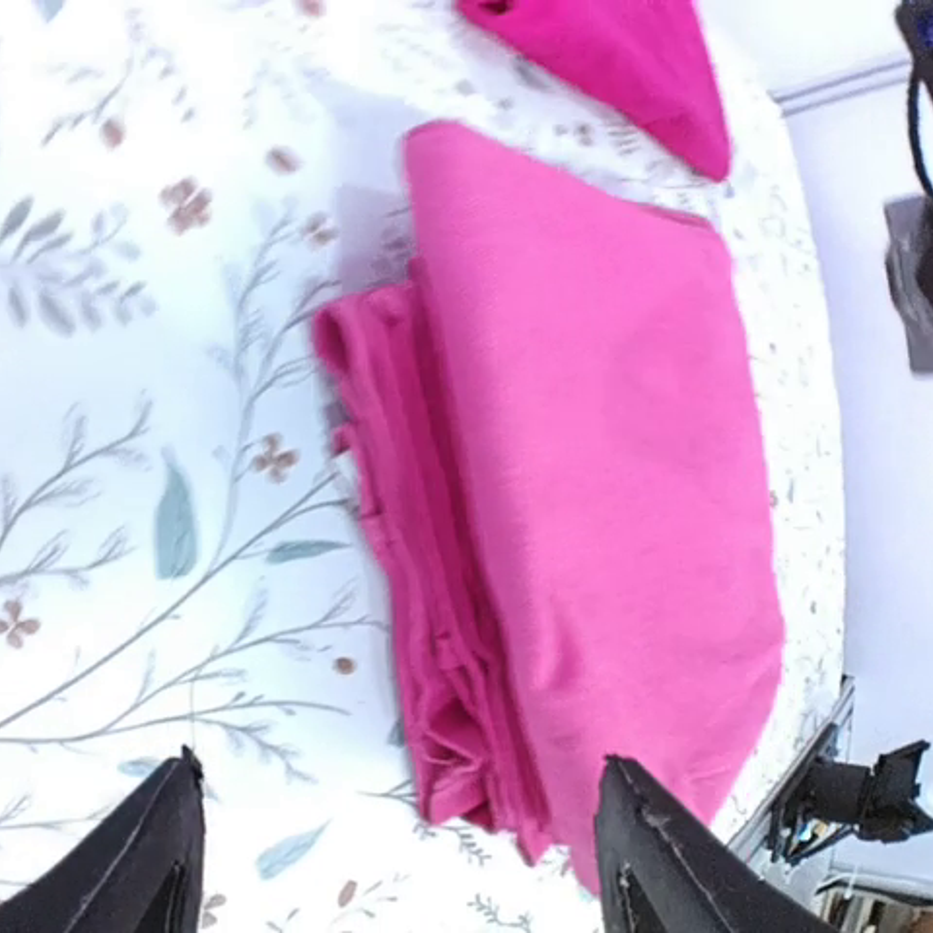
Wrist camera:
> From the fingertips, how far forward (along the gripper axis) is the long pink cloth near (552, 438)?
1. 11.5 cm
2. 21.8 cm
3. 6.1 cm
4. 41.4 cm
1.
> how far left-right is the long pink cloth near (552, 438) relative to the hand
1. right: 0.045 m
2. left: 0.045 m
1.
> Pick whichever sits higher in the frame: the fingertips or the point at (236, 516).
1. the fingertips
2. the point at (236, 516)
2.
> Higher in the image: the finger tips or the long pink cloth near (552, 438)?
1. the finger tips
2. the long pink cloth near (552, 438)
2.
